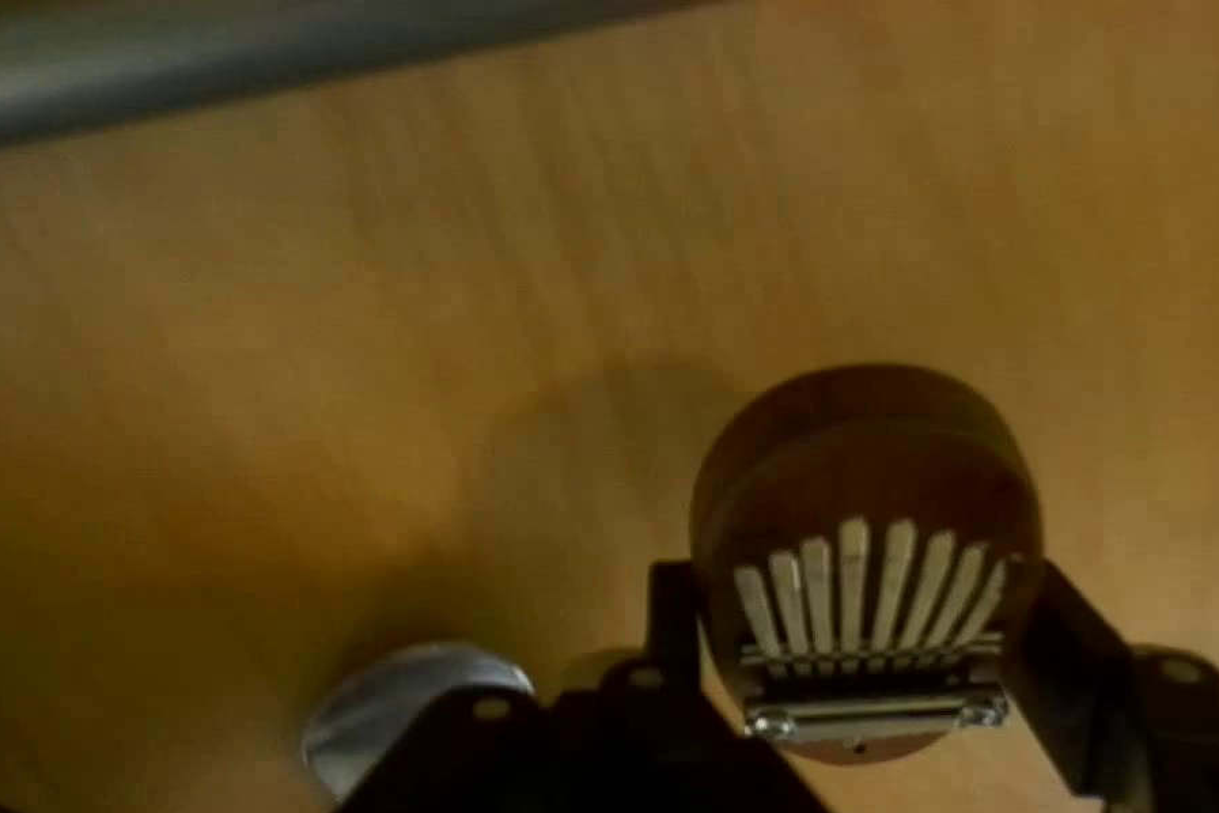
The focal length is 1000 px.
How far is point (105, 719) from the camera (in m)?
0.194
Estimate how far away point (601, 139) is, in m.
0.152
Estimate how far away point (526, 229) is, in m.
0.157
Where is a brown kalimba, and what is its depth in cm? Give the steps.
Position in the image: (873, 468)
Opposite edges: (698, 589), (1043, 534)
Apparent span = sqrt((1043 - 698)**2 + (589 - 534)**2) = 349 px
Real span ~ 4.8 cm
Distance from the camera = focal length * real span / apparent span = 1000 * 4.8 / 349 = 13.8 cm
